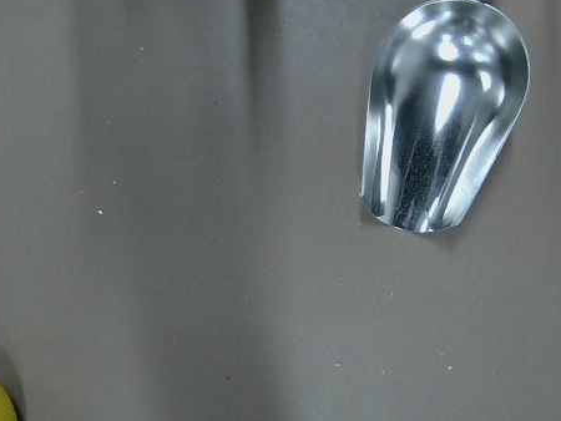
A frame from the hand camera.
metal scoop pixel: (440, 110)
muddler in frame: False.
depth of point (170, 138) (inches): 16
